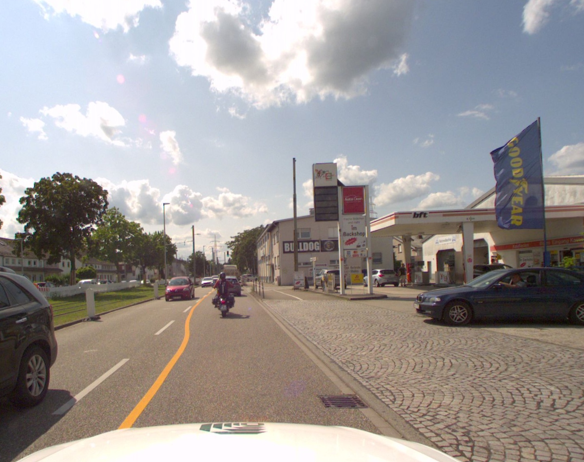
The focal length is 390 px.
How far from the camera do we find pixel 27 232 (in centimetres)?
3419

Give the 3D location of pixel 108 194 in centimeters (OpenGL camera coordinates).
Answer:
(-1907, 376, -3872)

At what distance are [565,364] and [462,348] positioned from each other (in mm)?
1504

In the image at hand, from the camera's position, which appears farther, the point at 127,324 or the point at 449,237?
the point at 449,237

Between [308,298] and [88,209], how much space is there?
25.7 meters

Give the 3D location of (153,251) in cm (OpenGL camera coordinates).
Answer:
(-2503, -355, -6758)

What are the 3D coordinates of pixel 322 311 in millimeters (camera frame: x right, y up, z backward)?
(1008, -2974, -14810)

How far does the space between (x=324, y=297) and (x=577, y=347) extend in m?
15.6

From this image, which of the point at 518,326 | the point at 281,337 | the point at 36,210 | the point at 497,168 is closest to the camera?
the point at 281,337

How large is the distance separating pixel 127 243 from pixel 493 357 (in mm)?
52401

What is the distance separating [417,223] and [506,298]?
55.1 feet

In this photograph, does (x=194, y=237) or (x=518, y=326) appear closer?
(x=518, y=326)

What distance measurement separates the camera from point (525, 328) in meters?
9.60

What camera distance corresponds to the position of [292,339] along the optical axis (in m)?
9.21

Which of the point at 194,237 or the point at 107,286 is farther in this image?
the point at 194,237

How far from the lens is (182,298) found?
25.7 meters

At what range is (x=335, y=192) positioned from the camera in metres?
23.1

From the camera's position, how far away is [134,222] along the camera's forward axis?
188 feet

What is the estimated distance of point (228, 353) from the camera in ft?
24.5

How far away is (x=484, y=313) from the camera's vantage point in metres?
10.4

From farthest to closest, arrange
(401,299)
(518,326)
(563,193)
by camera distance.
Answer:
(563,193) → (401,299) → (518,326)

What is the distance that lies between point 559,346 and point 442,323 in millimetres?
3443

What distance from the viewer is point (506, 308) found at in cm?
1036
